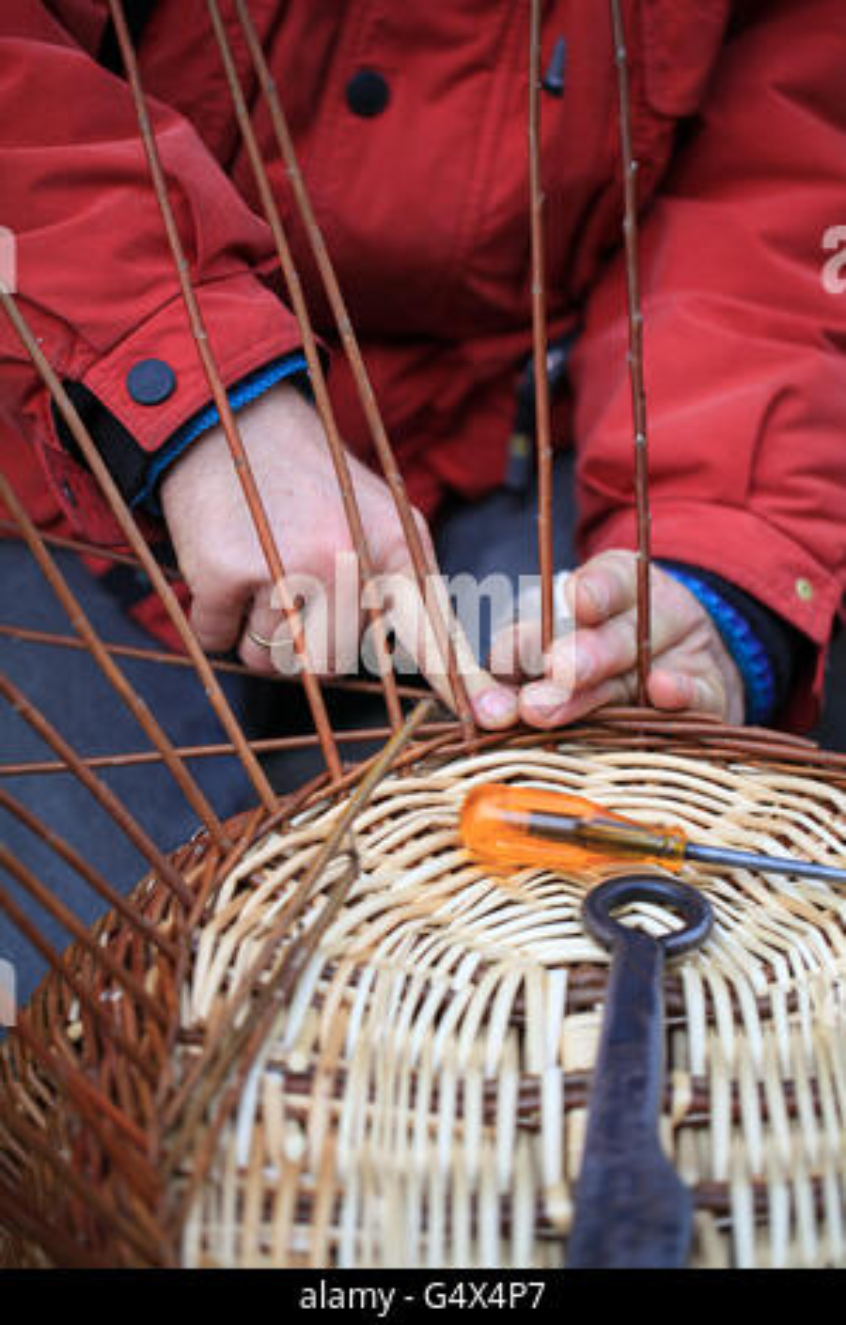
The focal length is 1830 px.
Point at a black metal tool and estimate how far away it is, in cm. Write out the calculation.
Location: (633, 1089)
Opposite edges: (624, 1267), (644, 875)
Apparent span = √((644 − 624)² + (1267 − 875)²) = 393 px
Real span ≈ 13.8 cm
Depth = focal length × real span / apparent span = 1830 × 13.8 / 393 = 64.3 cm
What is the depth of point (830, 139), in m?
1.081
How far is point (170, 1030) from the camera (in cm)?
68.3
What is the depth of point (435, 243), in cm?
106.4
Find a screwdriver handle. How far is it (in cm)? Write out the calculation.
Location: (559, 830)
Opposite edges: (461, 816), (683, 849)
Apparent span = √((683 − 461)² + (849 − 816)²) = 224 px
Real span ≈ 9.4 cm
Depth = focal length × real span / apparent span = 1830 × 9.4 / 224 = 76.8 cm
